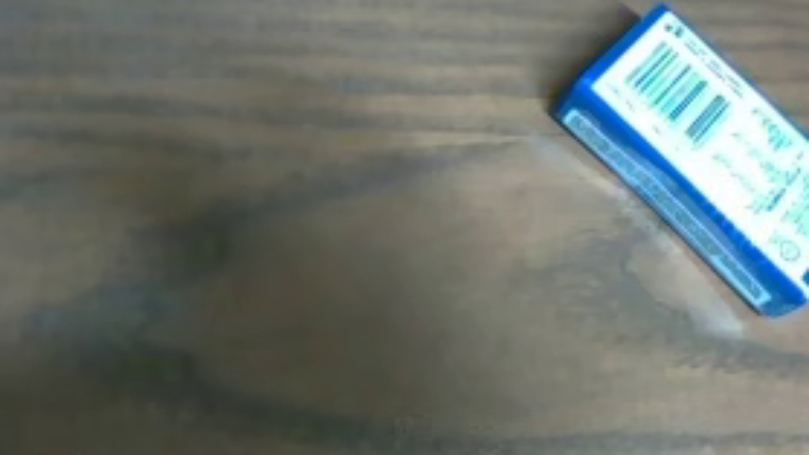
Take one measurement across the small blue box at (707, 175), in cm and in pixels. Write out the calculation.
True size ≈ 3.9 cm
Edge pixels: (666, 219), (773, 108)
Size in the image = √((773 − 666)² + (219 − 108)²) = 154 px
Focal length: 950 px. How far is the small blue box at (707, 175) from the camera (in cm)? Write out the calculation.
Depth = focal length × true size / size in the image = 950 × 3.9 / 154 = 24.1 cm
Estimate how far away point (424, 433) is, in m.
0.202
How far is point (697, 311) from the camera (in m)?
0.235
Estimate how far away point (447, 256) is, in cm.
21.9
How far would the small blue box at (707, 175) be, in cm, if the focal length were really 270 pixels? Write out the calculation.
Depth = focal length × true size / size in the image = 270 × 3.9 / 154 = 6.8 cm
